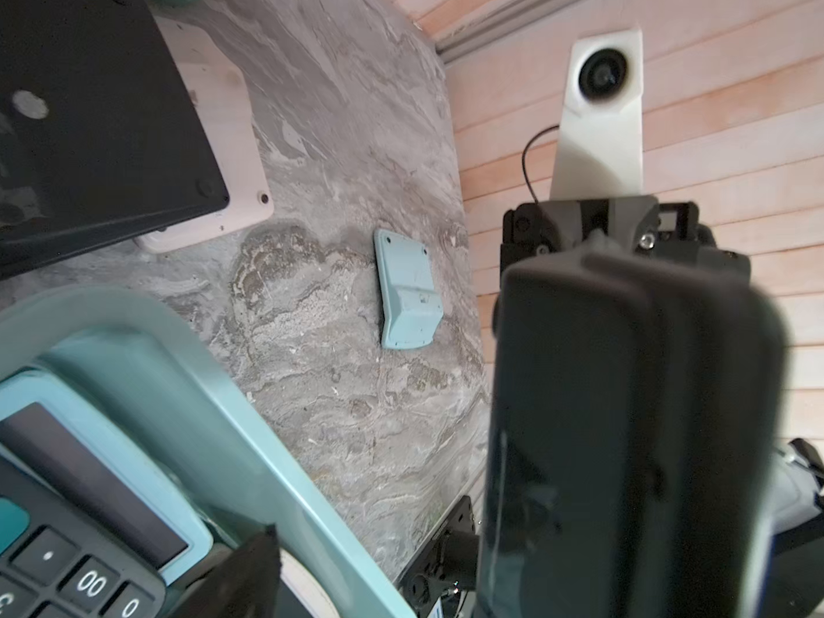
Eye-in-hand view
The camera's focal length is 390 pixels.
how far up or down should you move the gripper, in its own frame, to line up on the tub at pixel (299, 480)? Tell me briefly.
Move 6.2 cm down.
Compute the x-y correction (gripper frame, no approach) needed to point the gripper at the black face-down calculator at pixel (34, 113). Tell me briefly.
Shift 19.3 cm left and 8.7 cm up.
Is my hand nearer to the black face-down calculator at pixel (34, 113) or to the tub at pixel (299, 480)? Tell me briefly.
Go with the tub.
